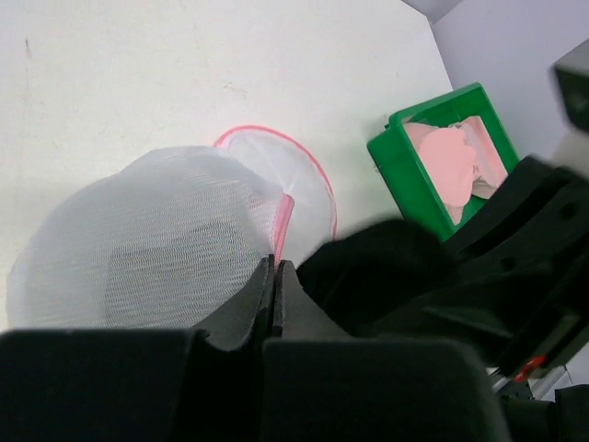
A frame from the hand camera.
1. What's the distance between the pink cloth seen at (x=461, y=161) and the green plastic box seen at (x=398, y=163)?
162 millimetres
